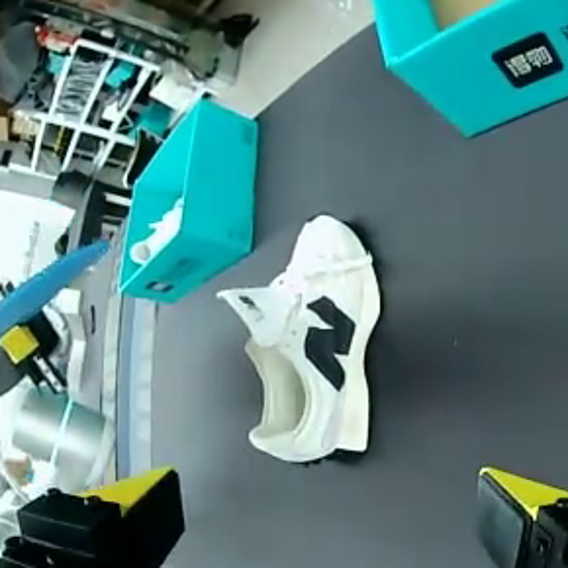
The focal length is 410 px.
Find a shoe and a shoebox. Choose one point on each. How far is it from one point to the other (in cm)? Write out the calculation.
Shoe: at (310, 322), depth ≈ 43.1 cm
Shoebox: at (200, 167), depth ≈ 64.4 cm
Difference across the image ≈ 33.5 cm
Depth difference = 64.4 − 43.1 = 21.3 cm
Distance = √(difference across the image² + depth difference²) = √(33.5² + 21.3²) = 39.7 cm
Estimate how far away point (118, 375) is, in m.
1.301
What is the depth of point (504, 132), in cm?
36.7
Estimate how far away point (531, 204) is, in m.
0.342
